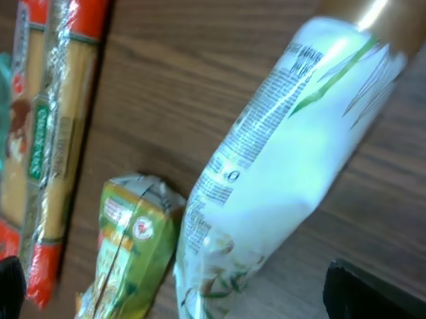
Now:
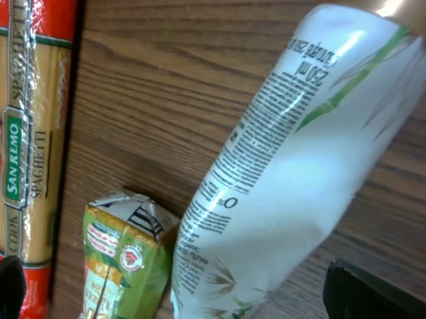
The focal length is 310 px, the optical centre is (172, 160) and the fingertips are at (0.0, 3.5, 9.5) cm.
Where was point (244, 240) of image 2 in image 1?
[244, 209]
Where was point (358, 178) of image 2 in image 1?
[338, 158]
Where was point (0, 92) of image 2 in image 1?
[32, 81]
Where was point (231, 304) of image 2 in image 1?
[229, 264]
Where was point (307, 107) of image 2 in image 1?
[300, 96]
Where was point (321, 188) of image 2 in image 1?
[309, 166]
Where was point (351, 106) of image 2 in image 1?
[334, 96]
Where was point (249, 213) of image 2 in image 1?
[249, 186]
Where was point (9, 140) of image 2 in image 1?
[36, 124]
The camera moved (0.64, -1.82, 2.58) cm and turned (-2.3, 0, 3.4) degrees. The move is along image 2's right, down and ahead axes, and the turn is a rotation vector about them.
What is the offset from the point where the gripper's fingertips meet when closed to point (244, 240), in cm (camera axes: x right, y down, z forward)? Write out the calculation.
Match in image 1: (244, 209)
Lens distortion: small
Without the rotation = (244, 209) rotated by (2.3, 0, -3.4) degrees = (246, 192)
Shift in y = 192 - 240 = -48 px
Pixels from centre = 192 - 160 = 32 px
Depth = (focal length × move down - pixels from centre × move ahead) / shift = (310 × (-1.82) - 32 × 2.58) / (-48) = (-564.2 - 82.56) / (-48) = -646.76 / (-48) = 13.5 cm
Right of the camera = (x - centre x) × depth / focal length = (244 - 172) × 13.5 / 310 = 3.1 cm
Down from the camera = (y - centre y) × depth / focal length = (240 - 160) × 13.5 / 310 = 3.5 cm
Offset = (right, down, depth) - fingertips = (3.1, 3.5, 13.5) - (0.0, 3.5, 9.5) = (3.1, 0.0, 4.0) cm
Would closing now pinch that exact spot? no
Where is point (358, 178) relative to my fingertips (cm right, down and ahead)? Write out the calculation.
Match in image 1: (338, 158)
Lens distortion: small
Without the rotation = (338, 158) rotated by (2.3, 0, -3.4) degrees = (338, 136)
Shift in y = 136 - 178 = -42 px
Pixels from centre = 136 - 160 = -24 px
Depth = (focal length × move down - pixels from centre × move ahead) / shift = (310 × (-1.82) - (-24) × 2.58) / (-42) = (-564.2 - (-61.92)) / (-42) = -502.28 / (-42) = 12.0 cm
Right of the camera = (x - centre x) × depth / focal length = (358 - 172) × 12.0 / 310 = 7.2 cm
Down from the camera = (y - centre y) × depth / focal length = (178 - 160) × 12.0 / 310 = 0.7 cm
Offset = (right, down, depth) - fingertips = (7.2, 0.7, 12.0) - (0.0, 3.5, 9.5) = (7.2, -2.8, 2.5) cm
Would closing now pinch that exact spot? no
